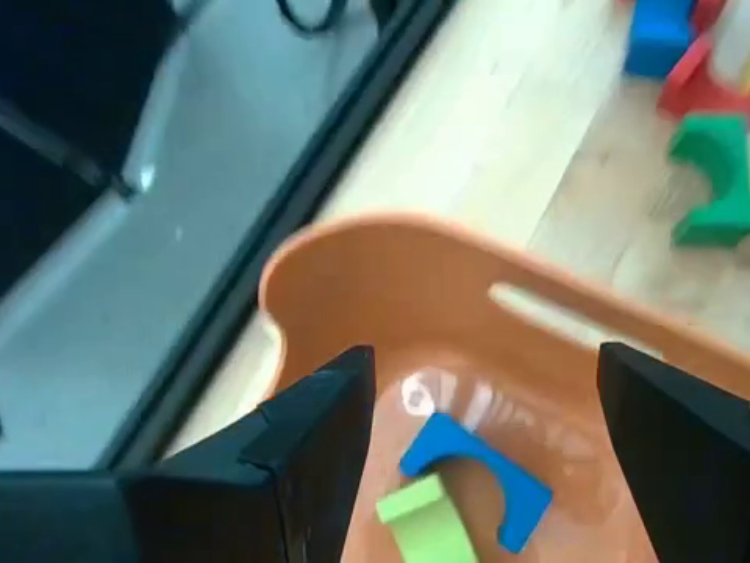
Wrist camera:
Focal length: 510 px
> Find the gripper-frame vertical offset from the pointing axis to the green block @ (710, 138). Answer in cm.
3.9 centimeters up
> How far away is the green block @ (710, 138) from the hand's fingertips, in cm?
21.1 centimeters
